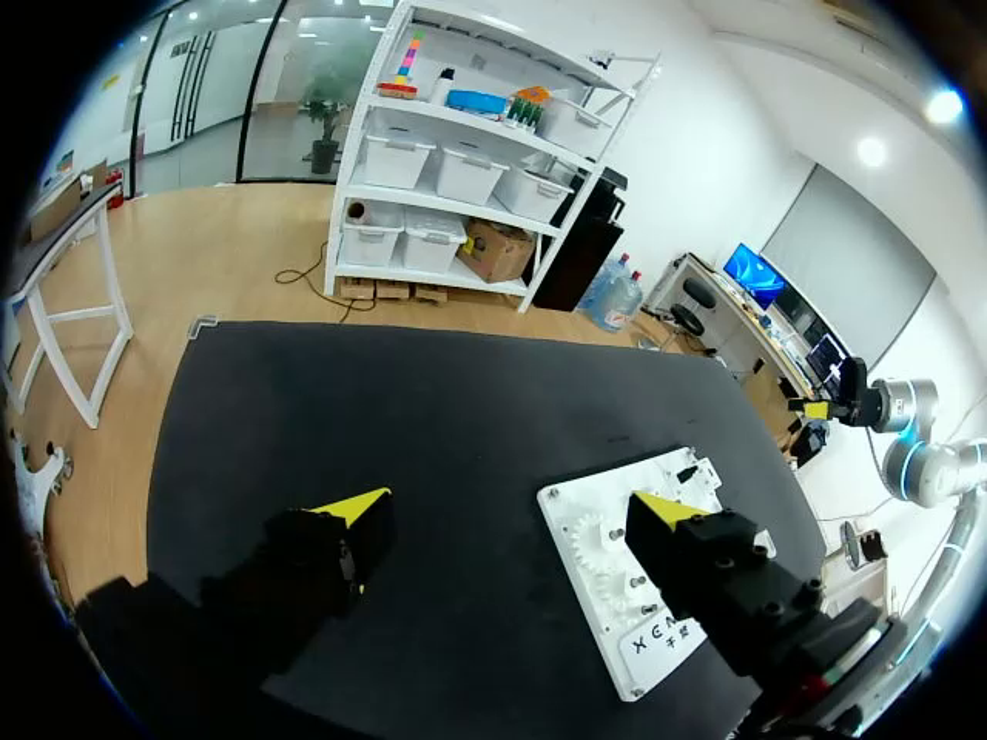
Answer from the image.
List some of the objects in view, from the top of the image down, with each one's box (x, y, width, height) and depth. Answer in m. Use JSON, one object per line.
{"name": "white metal shelf", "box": [369, 96, 226, 74], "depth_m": 1.120}
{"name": "white plastic bin", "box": [537, 97, 75, 60], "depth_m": 1.101}
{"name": "white plastic bin", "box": [364, 128, 71, 60], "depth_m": 1.011}
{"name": "white plastic bin", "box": [436, 142, 73, 63], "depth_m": 1.154}
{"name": "white metal shelf", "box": [338, 163, 222, 74], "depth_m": 1.165}
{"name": "white plastic bin", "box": [495, 165, 79, 59], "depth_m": 1.322}
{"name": "white plastic bin", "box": [341, 202, 63, 65], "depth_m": 1.266}
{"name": "white plastic bin", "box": [403, 207, 64, 66], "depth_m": 1.402}
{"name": "cardboard box", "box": [456, 219, 79, 63], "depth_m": 1.521}
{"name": "computer monitor", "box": [725, 244, 62, 66], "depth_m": 2.286}
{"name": "white metal shelf", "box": [336, 248, 191, 50], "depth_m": 1.593}
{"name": "large water bottle", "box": [577, 253, 52, 58], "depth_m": 2.001}
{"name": "large water bottle", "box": [591, 271, 52, 60], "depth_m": 1.960}
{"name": "black office chair", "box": [638, 278, 78, 74], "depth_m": 1.911}
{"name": "cardboard box", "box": [339, 278, 36, 21], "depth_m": 1.366}
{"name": "cardboard box", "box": [376, 279, 34, 20], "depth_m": 1.437}
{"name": "cardboard box", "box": [415, 284, 32, 18], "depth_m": 1.535}
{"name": "white gear board", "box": [537, 447, 185, 254], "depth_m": 0.217}

